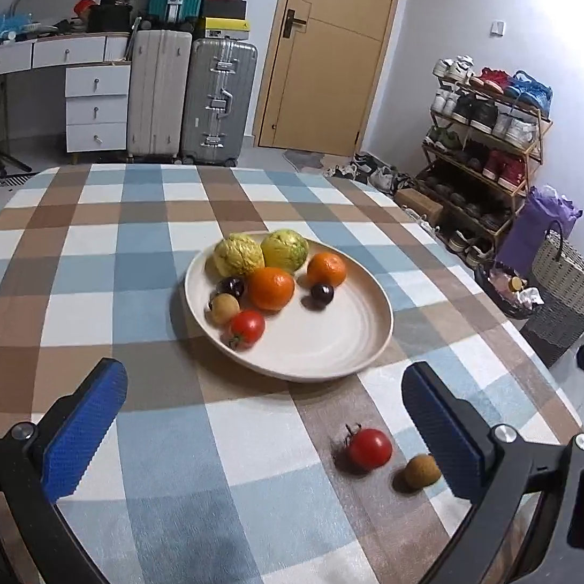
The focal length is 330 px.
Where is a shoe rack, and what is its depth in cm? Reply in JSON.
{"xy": [532, 156], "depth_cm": 114.6}
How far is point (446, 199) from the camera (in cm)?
156.9
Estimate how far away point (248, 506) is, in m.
0.165
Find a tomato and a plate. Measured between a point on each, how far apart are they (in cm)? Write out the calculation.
Tomato: pixel (249, 325), depth ≈ 25.9 cm
Plate: pixel (305, 344), depth ≈ 28.5 cm
Offset in the image plane ≈ 5.4 cm
Depth offset = 28.5 − 25.9 = 2.6 cm
Distance = √(offset in the image plane² + depth offset²) = √(5.4² + 2.6²) = 6.0 cm
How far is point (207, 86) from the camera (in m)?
1.529
